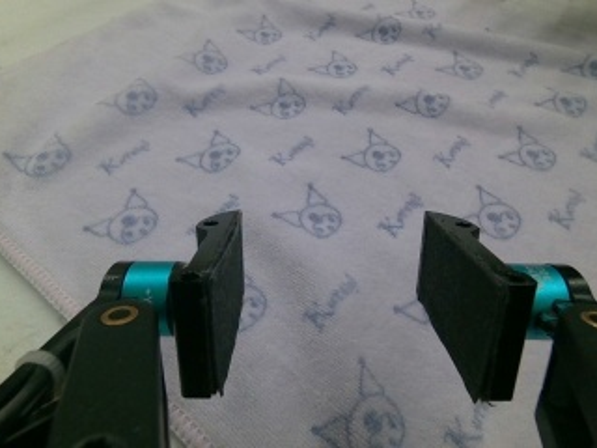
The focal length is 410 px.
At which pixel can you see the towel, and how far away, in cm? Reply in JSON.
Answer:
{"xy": [346, 122], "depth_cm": 22.2}

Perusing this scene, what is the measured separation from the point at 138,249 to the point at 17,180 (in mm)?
76

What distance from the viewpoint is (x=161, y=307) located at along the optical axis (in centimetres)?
7.7

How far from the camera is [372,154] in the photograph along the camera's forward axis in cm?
20.7

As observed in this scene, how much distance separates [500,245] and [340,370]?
0.296ft

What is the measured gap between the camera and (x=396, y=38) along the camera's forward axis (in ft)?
0.919

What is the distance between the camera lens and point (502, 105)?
24.0 cm

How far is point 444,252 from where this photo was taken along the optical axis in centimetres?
9.1

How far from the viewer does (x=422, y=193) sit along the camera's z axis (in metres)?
0.190

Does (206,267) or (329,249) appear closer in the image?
(206,267)

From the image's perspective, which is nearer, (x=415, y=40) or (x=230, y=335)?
(x=230, y=335)

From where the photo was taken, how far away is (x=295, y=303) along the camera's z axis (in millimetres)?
152

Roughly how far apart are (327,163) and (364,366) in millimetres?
101

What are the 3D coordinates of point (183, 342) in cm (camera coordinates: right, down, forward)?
(-2.1, 2.2, 7.4)

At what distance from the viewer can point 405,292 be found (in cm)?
15.7

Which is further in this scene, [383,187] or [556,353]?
[383,187]

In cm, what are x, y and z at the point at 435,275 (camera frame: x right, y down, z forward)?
(3.2, 1.2, 9.5)
